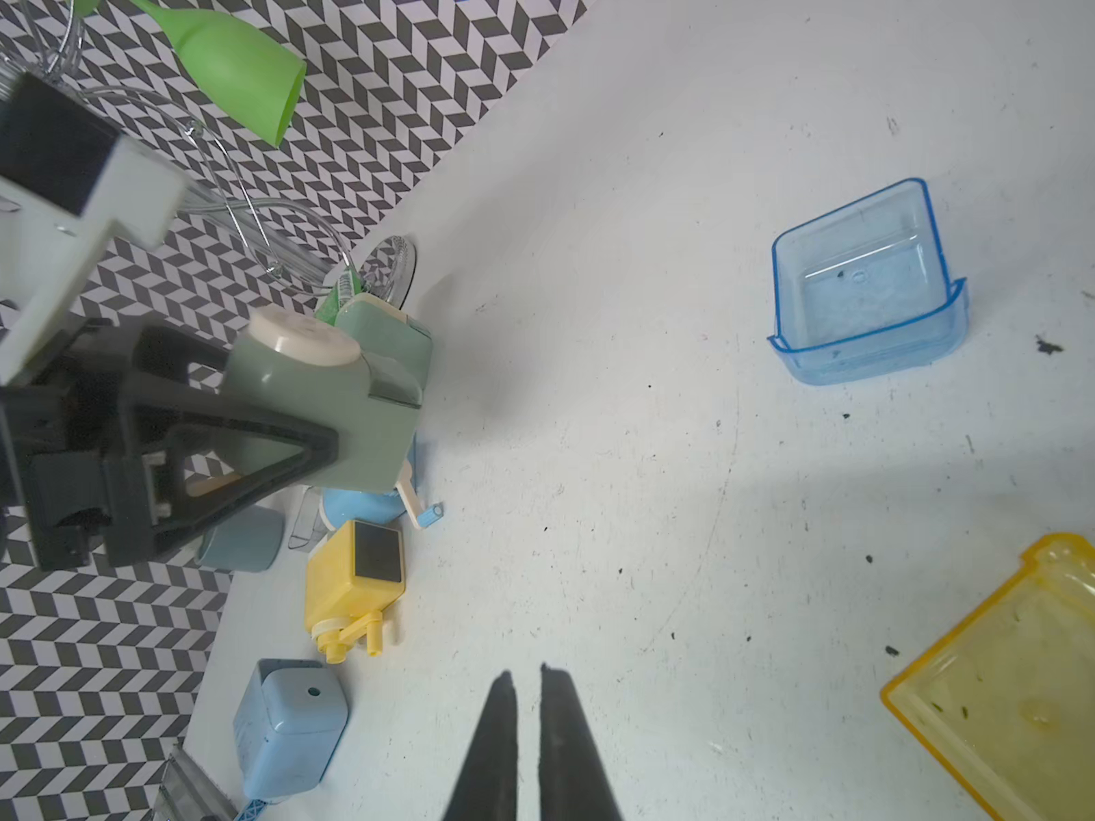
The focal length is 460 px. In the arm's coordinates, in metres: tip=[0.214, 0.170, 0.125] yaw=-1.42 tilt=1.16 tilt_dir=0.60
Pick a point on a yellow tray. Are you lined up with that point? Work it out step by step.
Yellow tray: pixel (1010, 699)
Where the gripper would land if it went straight down: (731, 690)
Gap right in the image ≈ 0.072 m
Gap up in the image ≈ -0.002 m
Image right, in the arm's axes = (cos(yaw), sin(yaw)) = (cos(-1.42), sin(-1.42)) = (0.150, -0.989)
Image up, in the arm's axes = (-sin(yaw), cos(yaw)) = (0.989, 0.150)
Move = gap right × image right + gap up × image up = 0.072 × (0.150, -0.989) + (-0.002) × (0.989, 0.150) = (0.009, -0.072) m
Goal = tip + move = (0.214, 0.170) + (0.009, -0.072) = (0.223, 0.098) m
Length of the move = √(0.009² + (-0.072)²) = 0.073 m
Lined up (within 0.02 m)? 0.073 ≥ 0.02, so no
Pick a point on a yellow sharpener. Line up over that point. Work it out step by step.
Yellow sharpener: pixel (357, 562)
Where the gripper would land if it went straight down: (731, 690)
Gap right in the image ≈ -0.219 m
Gap up in the image ≈ 0.072 m
Image right, in the arm's axes = (cos(yaw), sin(yaw)) = (cos(-1.42), sin(-1.42)) = (0.150, -0.989)
Image up, in the arm's axes = (-sin(yaw), cos(yaw)) = (0.989, 0.150)
Move = gap right × image right + gap up × image up = -0.219 × (0.150, -0.989) + 0.072 × (0.989, 0.150) = (0.038, 0.227) m
Goal = tip + move = (0.214, 0.170) + (0.038, 0.227) = (0.252, 0.397) m
Length of the move = √(0.038² + 0.227²) = 0.230 m
Lined up to begin with (within 0.02 m)? 0.230 ≥ 0.02, so no
